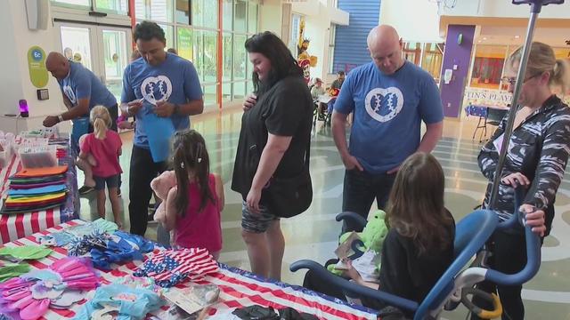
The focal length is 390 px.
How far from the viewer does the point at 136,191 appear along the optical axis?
8.72 feet

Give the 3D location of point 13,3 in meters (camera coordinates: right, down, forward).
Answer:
(-3.14, -1.82, 4.50)

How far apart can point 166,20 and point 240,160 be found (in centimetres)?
762

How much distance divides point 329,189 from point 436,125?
2509mm

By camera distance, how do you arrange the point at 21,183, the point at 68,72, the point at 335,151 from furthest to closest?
the point at 335,151, the point at 68,72, the point at 21,183

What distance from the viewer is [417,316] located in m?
1.32

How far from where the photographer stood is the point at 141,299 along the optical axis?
3.95 feet

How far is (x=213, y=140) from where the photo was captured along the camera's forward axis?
6711mm

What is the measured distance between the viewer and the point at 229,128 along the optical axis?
7.93 metres

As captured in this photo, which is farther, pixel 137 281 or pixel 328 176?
pixel 328 176

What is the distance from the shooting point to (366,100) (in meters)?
2.13

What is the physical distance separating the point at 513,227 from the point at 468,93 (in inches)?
415

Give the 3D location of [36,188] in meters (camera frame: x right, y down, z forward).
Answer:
(-1.32, 0.15, 2.06)

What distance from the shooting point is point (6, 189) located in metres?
2.03

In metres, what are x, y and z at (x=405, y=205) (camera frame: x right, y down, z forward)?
(0.43, 0.16, 1.40)

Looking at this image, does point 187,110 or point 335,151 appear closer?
point 187,110

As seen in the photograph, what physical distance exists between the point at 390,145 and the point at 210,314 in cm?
133

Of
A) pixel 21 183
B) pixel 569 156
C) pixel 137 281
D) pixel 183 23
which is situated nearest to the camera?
pixel 137 281

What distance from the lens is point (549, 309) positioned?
243 cm

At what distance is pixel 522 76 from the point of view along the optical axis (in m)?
1.46

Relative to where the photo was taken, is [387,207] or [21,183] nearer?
[387,207]

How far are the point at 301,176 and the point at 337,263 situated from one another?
464mm

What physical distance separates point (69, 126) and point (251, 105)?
15.5 ft
